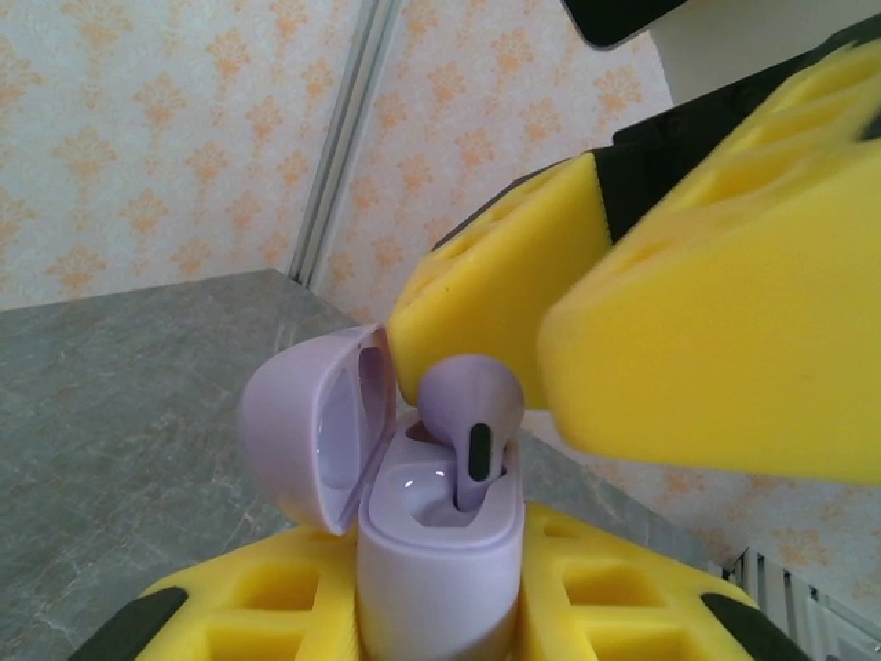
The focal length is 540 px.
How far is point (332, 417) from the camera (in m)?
0.072
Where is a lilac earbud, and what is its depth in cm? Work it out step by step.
Pixel: (468, 406)
Endpoints: (451, 357), (499, 472)
Span in pixels = sqrt((499 - 451)^2 + (472 - 357)^2) = 125 px
Real span: about 1.9 cm
Depth = focal length * real span / span in pixels = 540 * 1.9 / 125 = 8.2 cm
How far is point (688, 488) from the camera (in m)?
0.662
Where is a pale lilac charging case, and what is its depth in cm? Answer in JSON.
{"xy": [441, 543], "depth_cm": 5.8}
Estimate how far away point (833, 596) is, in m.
0.607
